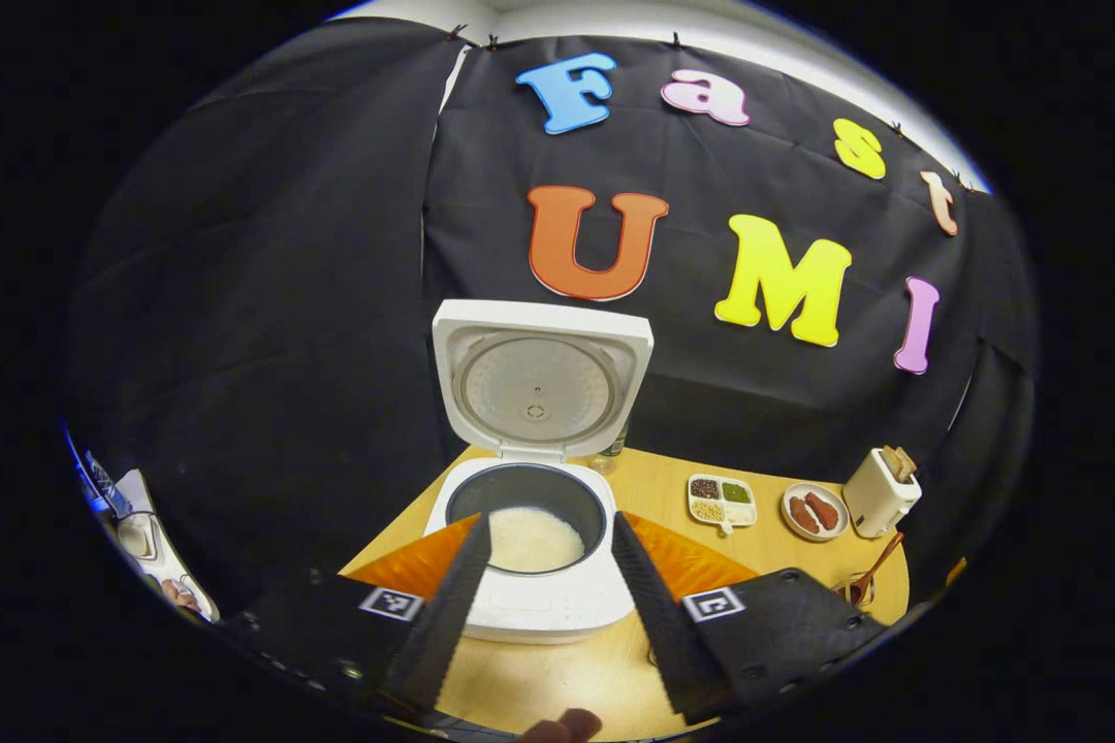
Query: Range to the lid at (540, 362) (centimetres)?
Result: 35.1 cm
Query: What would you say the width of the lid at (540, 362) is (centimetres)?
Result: 22.3 cm
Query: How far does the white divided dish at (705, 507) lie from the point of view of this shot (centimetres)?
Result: 52.2 cm
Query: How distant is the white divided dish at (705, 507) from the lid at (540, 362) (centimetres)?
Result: 44.1 cm
